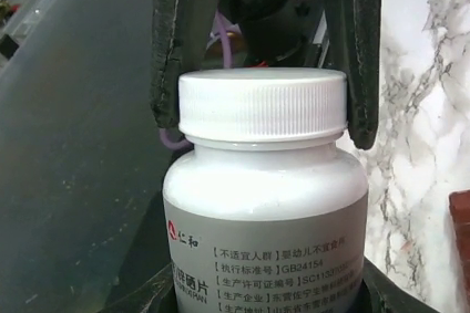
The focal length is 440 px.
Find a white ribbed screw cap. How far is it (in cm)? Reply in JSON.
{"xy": [261, 105], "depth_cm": 8.5}
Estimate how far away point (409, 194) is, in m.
0.360
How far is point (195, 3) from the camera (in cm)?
9.4
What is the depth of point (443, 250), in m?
0.328
